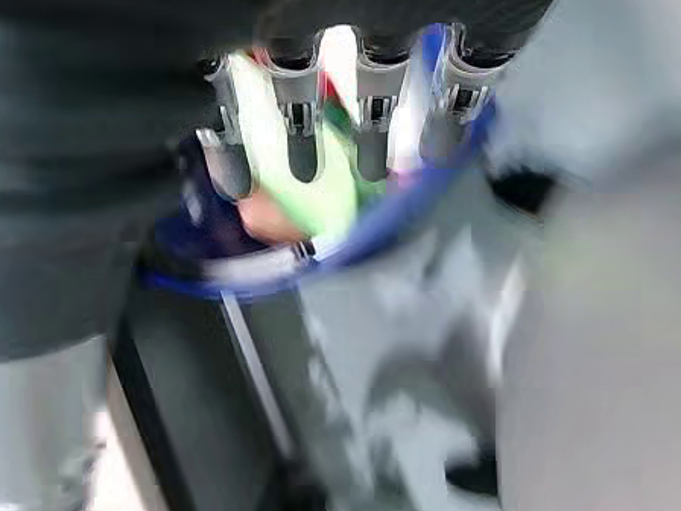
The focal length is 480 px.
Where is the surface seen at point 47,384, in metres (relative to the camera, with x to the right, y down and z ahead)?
(-0.080, 0.035, 0.127)

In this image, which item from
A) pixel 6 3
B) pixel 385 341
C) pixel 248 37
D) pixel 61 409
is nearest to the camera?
pixel 6 3

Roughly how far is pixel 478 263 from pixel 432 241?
0.073 metres

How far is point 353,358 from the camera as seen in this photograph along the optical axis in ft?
2.521

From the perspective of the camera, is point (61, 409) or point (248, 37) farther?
point (61, 409)

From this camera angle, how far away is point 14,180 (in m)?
0.076

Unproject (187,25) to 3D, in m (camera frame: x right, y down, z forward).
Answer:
(-0.023, -0.034, 0.074)

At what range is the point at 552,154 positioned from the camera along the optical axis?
703 mm

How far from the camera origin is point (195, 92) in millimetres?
86

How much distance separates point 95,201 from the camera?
8.6 cm

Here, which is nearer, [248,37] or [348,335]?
[248,37]

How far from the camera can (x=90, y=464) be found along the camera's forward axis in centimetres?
18.1

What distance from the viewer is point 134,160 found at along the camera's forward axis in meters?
0.087

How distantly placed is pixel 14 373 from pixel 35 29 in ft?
0.305

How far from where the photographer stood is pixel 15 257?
8.9cm

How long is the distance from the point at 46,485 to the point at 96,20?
0.171 m

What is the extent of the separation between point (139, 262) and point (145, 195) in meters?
0.315

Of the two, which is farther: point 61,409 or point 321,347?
point 321,347

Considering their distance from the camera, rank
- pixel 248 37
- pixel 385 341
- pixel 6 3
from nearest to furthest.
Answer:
pixel 6 3
pixel 248 37
pixel 385 341

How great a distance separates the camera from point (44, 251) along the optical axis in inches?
3.55

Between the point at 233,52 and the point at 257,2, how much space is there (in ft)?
0.044

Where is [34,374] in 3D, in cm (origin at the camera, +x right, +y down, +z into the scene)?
(-8.0, 3.1, 12.2)
